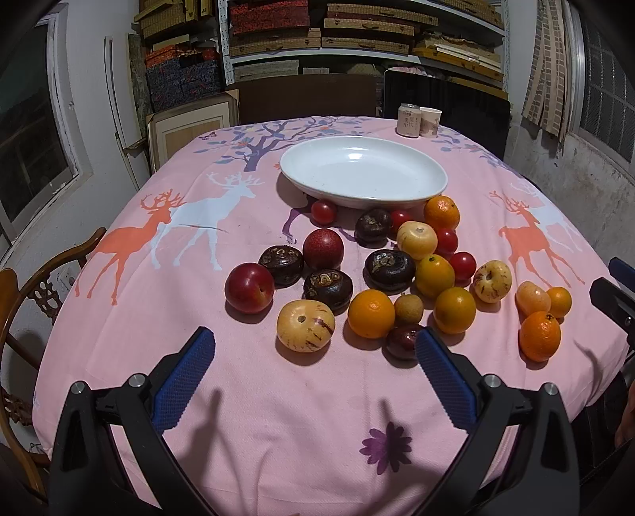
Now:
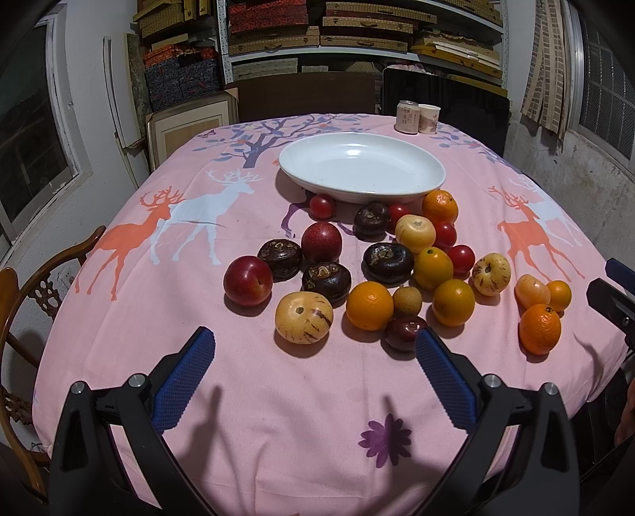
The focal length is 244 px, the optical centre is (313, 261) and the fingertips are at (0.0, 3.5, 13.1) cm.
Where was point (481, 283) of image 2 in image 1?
[482, 290]
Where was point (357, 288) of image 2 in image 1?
[359, 296]
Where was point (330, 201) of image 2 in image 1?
[331, 207]
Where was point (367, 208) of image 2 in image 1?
[369, 214]
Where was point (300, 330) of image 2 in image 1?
[302, 339]
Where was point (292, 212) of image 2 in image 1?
[293, 217]
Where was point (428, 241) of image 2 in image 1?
[430, 248]
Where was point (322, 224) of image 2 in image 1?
[324, 231]
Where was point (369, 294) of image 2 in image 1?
[371, 303]
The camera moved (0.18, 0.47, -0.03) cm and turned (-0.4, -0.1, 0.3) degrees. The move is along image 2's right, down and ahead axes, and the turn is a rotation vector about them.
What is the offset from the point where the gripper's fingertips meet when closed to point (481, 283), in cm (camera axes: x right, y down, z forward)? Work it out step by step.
Match in image 1: (482, 290)
Lens distortion: too large to triangulate
Depth by eye: about 18.4 cm
Right of the camera: about 15.3 cm
Down from the camera: about 2.0 cm
Offset = (right, down, depth) - fingertips = (15.3, 2.0, 18.4) - (0.0, 3.5, 13.1) = (15.3, -1.5, 5.3) cm
Would closing now pinch that exact spot? no
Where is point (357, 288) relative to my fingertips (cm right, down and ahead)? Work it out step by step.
Match in image 1: (359, 296)
Lens distortion: small
With the camera's turn undone = (359, 296) rotated by (0.4, 0.1, -0.3) degrees = (360, 294)
Shift in y = 294 - 288 = 6 px, too small to triangulate
Depth by eye: about 17.5 cm
Right of the camera = (x - centre x) * depth / focal length = (357 - 313) * 17.5 / 244 = 3.2 cm
Down from the camera = (y - centre y) * depth / focal length = (288 - 261) * 17.5 / 244 = 1.9 cm
Offset = (right, down, depth) - fingertips = (3.2, 1.9, 17.5) - (0.0, 3.5, 13.1) = (3.2, -1.6, 4.4) cm
Would closing now pinch that exact spot? no
